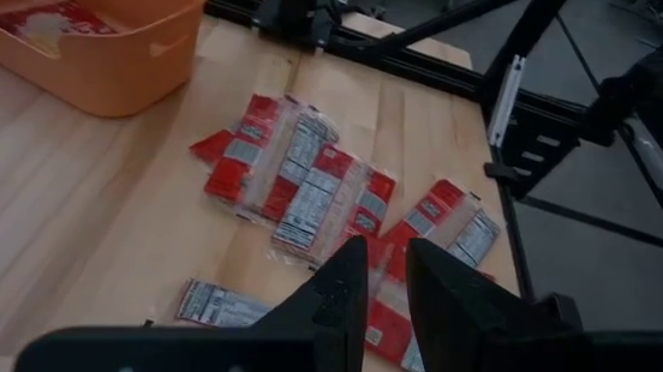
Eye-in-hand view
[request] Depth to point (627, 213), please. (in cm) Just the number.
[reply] 196.0
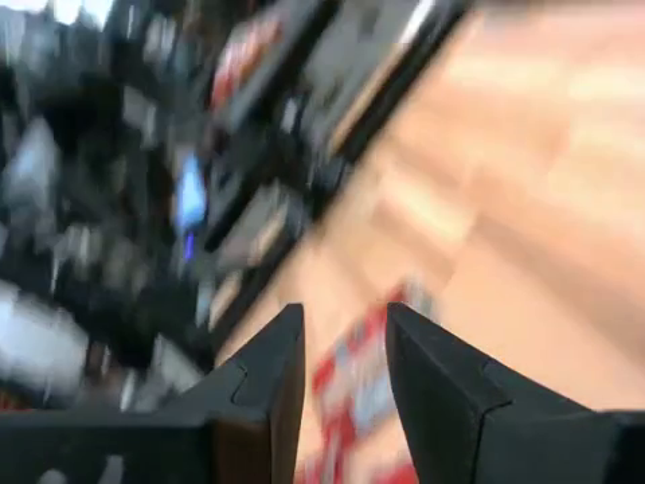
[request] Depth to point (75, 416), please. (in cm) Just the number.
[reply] 3.4
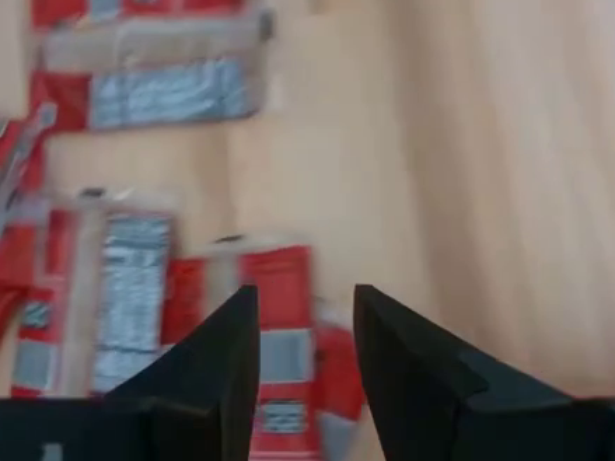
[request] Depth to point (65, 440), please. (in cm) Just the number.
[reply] 3.4
